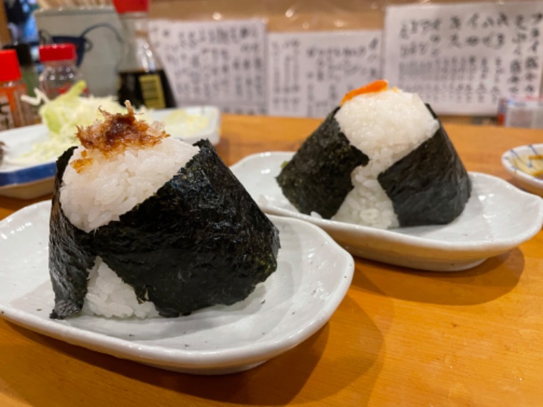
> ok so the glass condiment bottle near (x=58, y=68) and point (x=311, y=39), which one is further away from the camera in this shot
Point (x=311, y=39).
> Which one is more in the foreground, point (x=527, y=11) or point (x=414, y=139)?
Point (x=414, y=139), it seems.
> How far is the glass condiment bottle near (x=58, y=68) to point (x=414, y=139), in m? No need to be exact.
About 0.36 m.
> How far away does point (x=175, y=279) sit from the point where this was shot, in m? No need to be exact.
About 0.34 m from the camera.
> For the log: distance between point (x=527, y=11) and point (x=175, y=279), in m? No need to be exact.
Estimated: 0.52 m.
